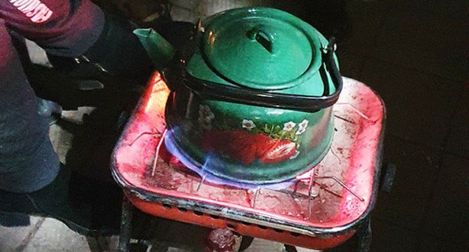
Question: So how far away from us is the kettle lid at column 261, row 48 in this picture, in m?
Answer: 1.042 m.

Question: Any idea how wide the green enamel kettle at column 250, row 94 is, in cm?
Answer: 26.8 cm.

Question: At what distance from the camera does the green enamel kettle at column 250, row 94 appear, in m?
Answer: 1.019 m.

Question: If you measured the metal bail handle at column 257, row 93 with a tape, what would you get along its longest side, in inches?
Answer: 8.2 in.

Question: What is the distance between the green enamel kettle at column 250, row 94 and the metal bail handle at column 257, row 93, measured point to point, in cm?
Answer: 0.8 cm.

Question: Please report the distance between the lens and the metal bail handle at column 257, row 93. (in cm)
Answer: 101.8 cm.

